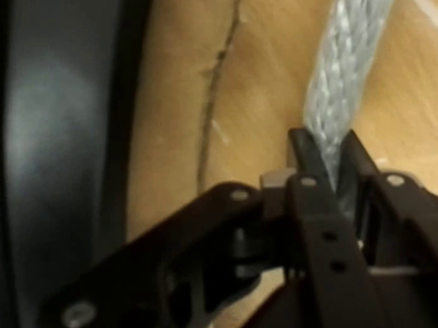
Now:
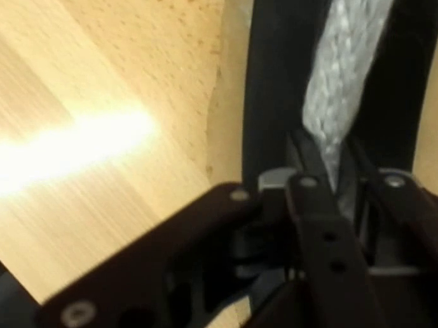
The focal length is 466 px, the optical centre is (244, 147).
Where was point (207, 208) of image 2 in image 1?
on the gripper
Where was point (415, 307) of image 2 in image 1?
on the gripper
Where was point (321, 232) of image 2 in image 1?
on the gripper
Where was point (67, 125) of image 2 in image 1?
out of view
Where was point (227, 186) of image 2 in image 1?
on the gripper
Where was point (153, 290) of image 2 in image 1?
on the gripper
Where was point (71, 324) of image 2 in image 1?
on the gripper
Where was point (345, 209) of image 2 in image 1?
on the gripper
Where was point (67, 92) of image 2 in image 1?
out of view
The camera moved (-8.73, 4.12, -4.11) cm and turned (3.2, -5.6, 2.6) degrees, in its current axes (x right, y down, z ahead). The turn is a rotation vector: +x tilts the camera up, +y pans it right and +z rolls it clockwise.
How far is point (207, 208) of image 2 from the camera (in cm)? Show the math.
Match in image 1: it moves with the camera, so can't triangulate
Depth by eye ~ 11.3 cm
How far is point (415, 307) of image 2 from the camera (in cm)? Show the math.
Match in image 1: it moves with the camera, so can't triangulate
Depth by eye ~ 8.6 cm
